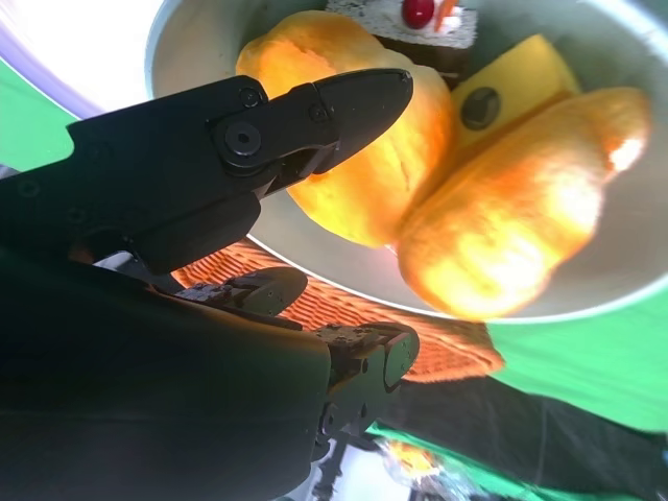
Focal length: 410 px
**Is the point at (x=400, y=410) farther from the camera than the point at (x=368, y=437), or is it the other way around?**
the point at (x=368, y=437)

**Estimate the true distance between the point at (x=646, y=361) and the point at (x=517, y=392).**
629 millimetres

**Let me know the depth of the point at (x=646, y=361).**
396 millimetres

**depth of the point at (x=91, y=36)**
254 millimetres

